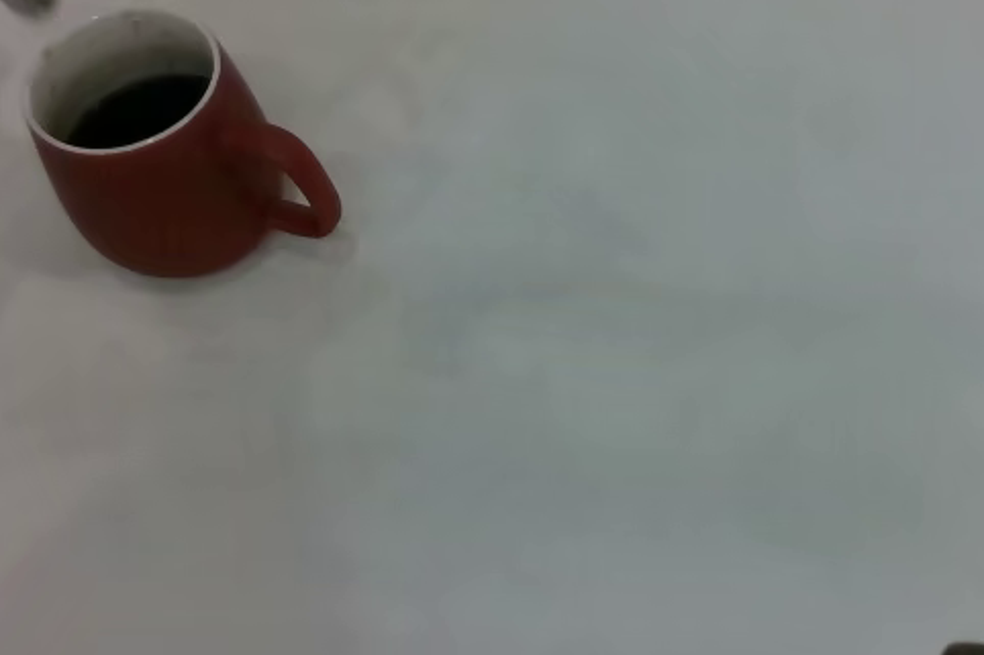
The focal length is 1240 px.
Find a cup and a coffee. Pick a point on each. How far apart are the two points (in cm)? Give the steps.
Cup: pixel (182, 200), depth ≈ 52.2 cm
Coffee: pixel (141, 109), depth ≈ 54.3 cm
Gap in the image plane ≈ 4.9 cm
Depth gap = 54.3 - 52.2 = 2.1 cm
Straight-line distance = sqrt(gap in the image plane^2 + depth gap^2) = sqrt(4.9^2 + 2.1^2) = 5.3 cm
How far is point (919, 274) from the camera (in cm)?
56.6
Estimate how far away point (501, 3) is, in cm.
65.1
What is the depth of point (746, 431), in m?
0.526
